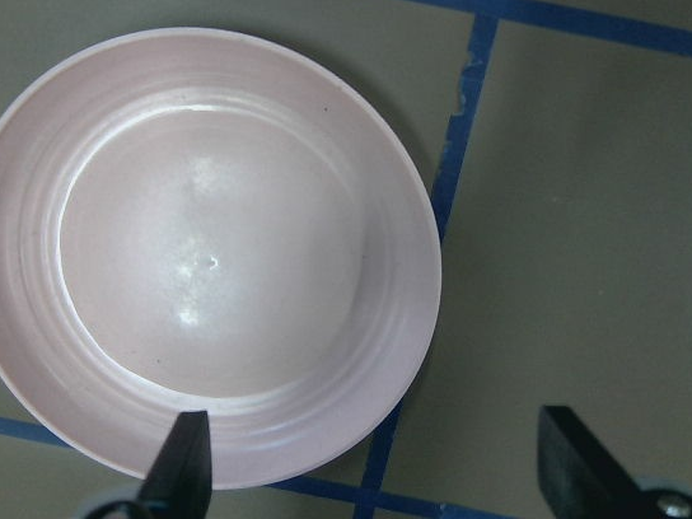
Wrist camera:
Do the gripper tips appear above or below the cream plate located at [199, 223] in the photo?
Below
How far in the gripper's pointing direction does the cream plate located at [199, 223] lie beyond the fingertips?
10.9 centimetres
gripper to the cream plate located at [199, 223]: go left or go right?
Left
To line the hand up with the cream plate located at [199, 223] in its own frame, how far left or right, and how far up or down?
Left 7.0 centimetres, up 4.2 centimetres
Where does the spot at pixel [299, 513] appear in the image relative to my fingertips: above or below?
Below
